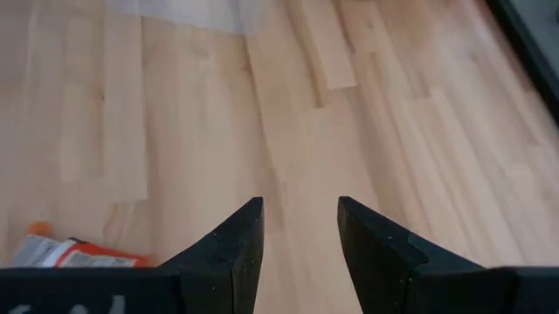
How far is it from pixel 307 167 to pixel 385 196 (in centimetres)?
9.7

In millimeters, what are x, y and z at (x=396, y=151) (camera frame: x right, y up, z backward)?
(147, 9, -349)

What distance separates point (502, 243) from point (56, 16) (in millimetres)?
630

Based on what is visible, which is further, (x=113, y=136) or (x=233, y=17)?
(x=233, y=17)

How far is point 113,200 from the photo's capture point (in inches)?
11.91

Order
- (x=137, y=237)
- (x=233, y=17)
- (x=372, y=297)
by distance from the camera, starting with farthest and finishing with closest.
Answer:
(x=233, y=17) > (x=137, y=237) > (x=372, y=297)

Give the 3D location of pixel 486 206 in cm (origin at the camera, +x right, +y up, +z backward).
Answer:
(24.9, -5.7, -33.4)

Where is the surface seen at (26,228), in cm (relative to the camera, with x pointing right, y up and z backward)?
(-25.6, -7.1, -28.6)

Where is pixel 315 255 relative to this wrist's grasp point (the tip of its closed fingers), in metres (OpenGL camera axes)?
(0.030, -0.085, -0.191)

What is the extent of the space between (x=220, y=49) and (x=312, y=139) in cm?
17.6

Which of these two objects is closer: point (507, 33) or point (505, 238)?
point (505, 238)

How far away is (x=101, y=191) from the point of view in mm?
305

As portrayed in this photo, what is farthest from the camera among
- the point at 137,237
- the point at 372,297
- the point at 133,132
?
the point at 133,132

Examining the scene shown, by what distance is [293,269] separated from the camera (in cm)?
29.4

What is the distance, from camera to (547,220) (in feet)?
1.094

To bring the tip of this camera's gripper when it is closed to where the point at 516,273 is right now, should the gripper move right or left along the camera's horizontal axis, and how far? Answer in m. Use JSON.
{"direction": "right", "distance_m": 0.021}

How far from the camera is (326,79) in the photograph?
1.238ft

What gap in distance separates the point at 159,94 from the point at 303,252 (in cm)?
25.5

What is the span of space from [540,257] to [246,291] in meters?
0.398

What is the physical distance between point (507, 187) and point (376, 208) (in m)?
0.172

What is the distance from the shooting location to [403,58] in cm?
40.0

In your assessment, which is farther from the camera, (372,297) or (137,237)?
(137,237)

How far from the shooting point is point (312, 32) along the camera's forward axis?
403mm

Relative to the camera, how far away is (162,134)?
33.3 cm

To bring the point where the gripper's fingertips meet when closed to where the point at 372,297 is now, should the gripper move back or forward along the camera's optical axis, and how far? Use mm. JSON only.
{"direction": "back", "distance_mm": 30}

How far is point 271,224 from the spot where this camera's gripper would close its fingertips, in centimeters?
20.6

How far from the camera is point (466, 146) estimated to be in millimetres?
359
